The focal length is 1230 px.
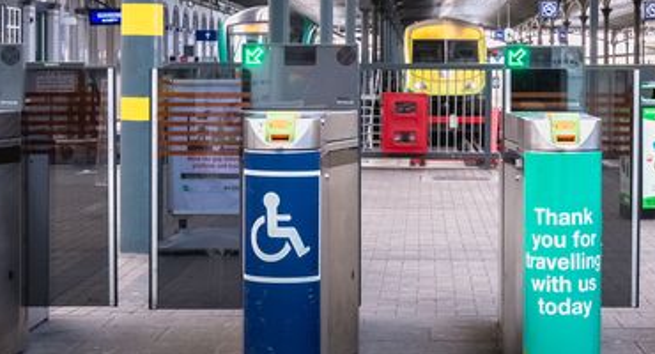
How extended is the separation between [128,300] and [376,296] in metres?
1.72

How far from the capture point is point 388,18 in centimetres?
6405

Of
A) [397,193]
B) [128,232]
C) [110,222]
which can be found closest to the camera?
[110,222]

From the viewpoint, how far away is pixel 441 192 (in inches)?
665

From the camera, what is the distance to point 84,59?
149 feet

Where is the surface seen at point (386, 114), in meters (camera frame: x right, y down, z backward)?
(0.94, -0.99, -19.46)

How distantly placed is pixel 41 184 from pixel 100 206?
7.23 metres

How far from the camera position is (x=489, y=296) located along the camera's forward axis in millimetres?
8712

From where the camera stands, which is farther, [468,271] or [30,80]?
[468,271]

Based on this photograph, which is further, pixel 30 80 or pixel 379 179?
pixel 379 179

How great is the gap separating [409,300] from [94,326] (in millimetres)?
2167

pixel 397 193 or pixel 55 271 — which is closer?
pixel 55 271

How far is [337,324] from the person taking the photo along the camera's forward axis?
6528 mm

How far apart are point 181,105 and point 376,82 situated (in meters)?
10.7

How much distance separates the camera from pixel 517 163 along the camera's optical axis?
6.12 metres

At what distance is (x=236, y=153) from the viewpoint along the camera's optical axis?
318 inches

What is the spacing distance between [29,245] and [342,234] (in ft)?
6.23

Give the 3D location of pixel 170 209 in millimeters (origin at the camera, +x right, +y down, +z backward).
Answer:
(-1246, 259, -9967)

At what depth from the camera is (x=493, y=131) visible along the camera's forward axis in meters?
18.9

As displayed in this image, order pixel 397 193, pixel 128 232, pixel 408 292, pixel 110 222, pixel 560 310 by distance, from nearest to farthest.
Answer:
pixel 560 310 → pixel 110 222 → pixel 408 292 → pixel 128 232 → pixel 397 193

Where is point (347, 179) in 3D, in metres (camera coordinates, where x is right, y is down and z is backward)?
(0.11, 0.01, -6.58)

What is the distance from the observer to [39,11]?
3955 cm

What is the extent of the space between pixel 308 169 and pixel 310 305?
0.64 metres
